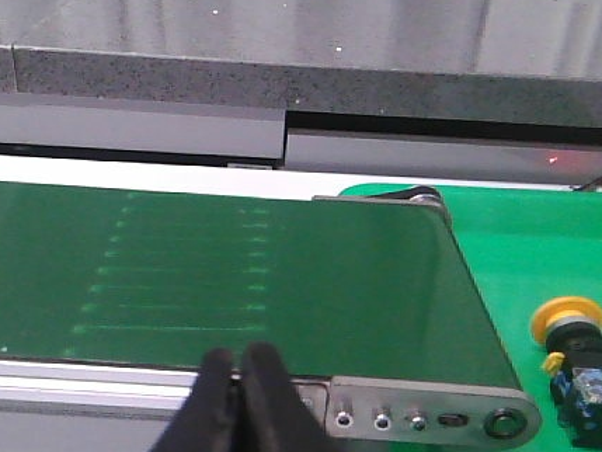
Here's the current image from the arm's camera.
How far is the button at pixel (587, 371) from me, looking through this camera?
It's about 0.35 m away.
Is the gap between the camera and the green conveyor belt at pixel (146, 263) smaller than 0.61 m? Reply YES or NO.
YES
